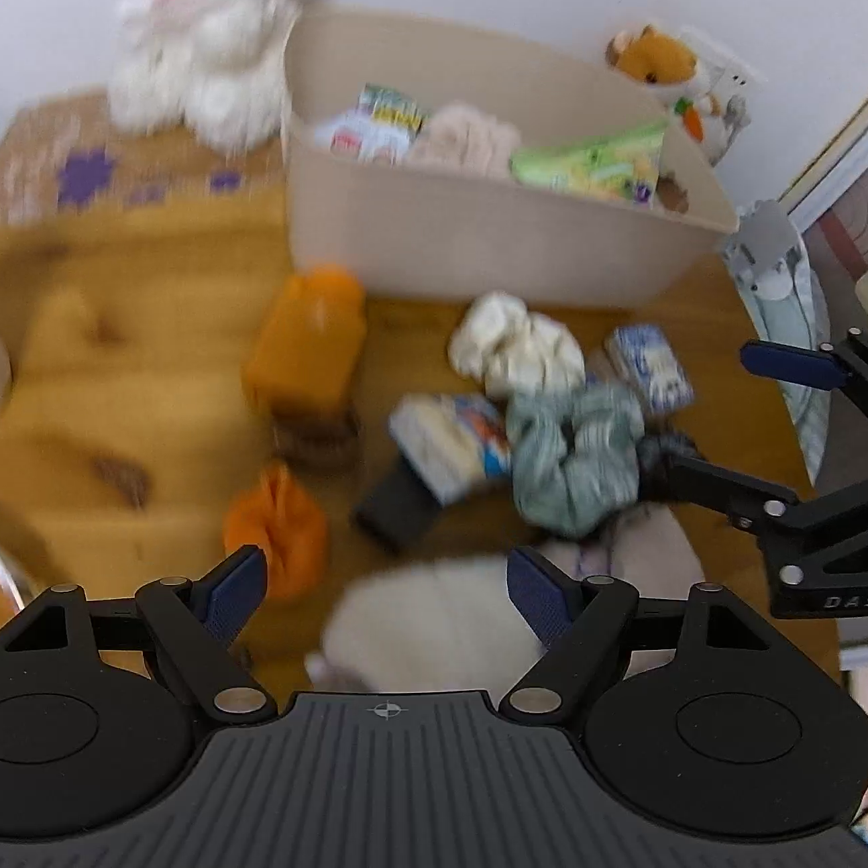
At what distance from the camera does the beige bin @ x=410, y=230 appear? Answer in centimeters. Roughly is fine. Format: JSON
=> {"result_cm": 24}
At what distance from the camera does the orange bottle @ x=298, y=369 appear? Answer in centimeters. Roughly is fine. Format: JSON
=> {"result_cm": 24}
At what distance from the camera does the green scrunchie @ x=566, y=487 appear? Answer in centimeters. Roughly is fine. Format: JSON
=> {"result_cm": 23}
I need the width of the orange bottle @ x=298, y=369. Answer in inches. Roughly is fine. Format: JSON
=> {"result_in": 2}
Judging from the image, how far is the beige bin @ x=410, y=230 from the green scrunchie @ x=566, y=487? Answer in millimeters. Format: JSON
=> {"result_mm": 150}
